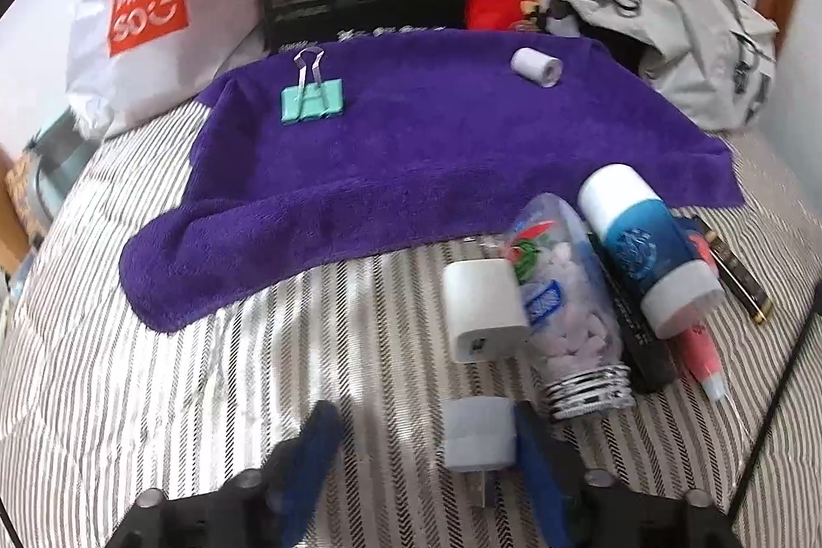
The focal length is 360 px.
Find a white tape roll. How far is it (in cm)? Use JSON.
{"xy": [537, 65], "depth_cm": 22.9}
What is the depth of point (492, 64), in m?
0.257
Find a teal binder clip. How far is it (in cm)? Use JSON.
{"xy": [311, 100], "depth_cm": 20.6}
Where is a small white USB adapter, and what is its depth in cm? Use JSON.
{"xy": [479, 437], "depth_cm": 10.0}
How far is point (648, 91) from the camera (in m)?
0.210
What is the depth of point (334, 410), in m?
0.117
